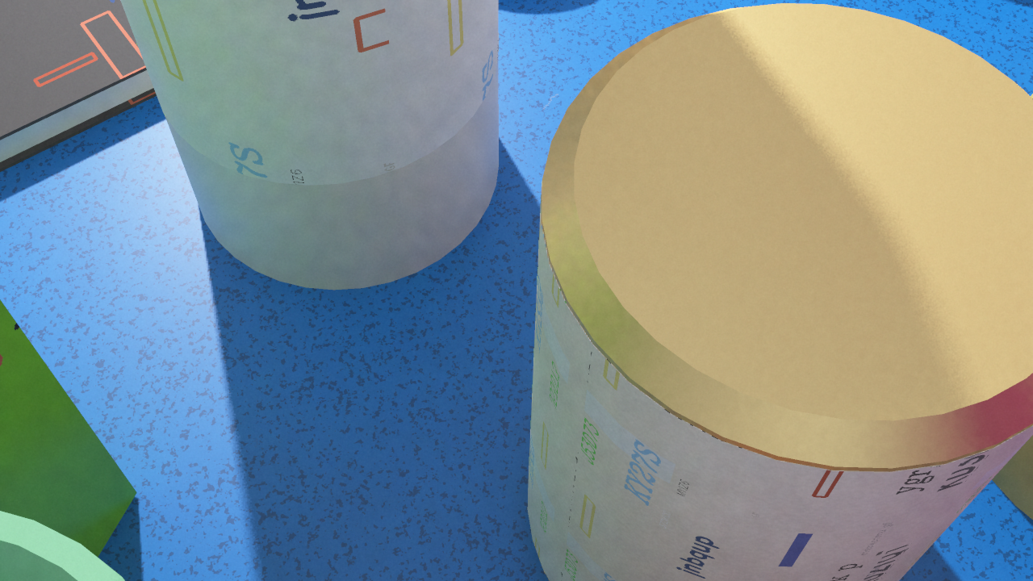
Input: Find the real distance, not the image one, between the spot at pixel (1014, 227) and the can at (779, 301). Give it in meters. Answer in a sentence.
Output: Measured point to point, the spot at pixel (1014, 227) and the can at (779, 301) are 0.033 m apart.
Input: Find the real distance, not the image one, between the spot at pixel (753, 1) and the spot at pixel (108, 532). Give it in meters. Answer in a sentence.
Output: Measured point to point, the spot at pixel (753, 1) and the spot at pixel (108, 532) are 0.216 m apart.
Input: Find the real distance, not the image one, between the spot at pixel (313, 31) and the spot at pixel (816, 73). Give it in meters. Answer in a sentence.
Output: Measured point to point, the spot at pixel (313, 31) and the spot at pixel (816, 73) are 0.088 m apart.
